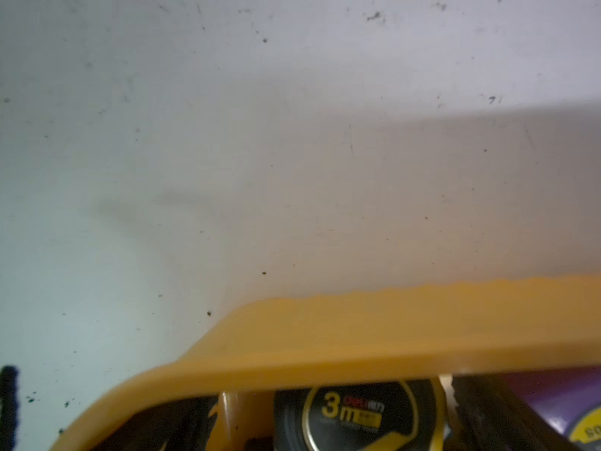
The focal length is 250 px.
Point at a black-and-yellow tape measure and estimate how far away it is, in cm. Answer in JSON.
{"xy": [386, 415], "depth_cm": 8.4}
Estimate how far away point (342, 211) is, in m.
0.111
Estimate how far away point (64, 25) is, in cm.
10.2
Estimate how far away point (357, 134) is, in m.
0.106
